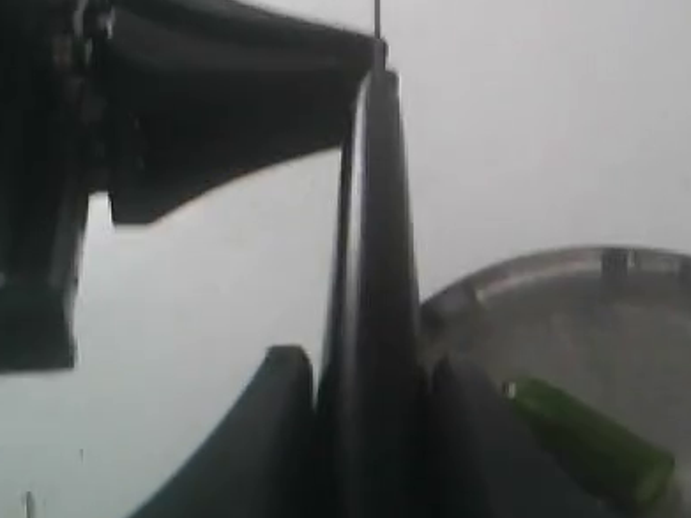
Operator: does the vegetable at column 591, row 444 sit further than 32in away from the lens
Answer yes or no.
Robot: No
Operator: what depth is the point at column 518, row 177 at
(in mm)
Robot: 546mm
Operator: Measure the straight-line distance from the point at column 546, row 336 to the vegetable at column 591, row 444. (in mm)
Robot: 70mm
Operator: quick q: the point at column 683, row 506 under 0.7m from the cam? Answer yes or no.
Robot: Yes
